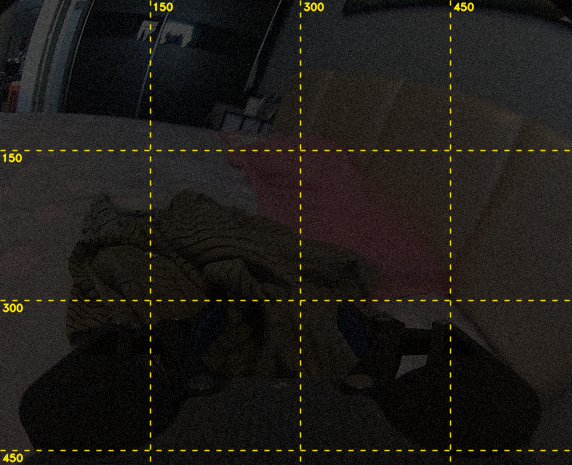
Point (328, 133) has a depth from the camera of 1.085 meters.
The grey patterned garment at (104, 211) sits 0.362 meters from the camera.
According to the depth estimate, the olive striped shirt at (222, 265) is 0.218 meters from the camera.
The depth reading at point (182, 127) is 1.305 meters.
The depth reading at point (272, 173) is 0.768 meters.
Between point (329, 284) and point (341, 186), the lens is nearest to point (329, 284).
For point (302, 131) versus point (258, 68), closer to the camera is point (302, 131).
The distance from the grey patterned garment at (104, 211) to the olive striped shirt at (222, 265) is 0.287 meters.
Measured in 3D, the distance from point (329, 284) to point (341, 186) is 0.381 meters.
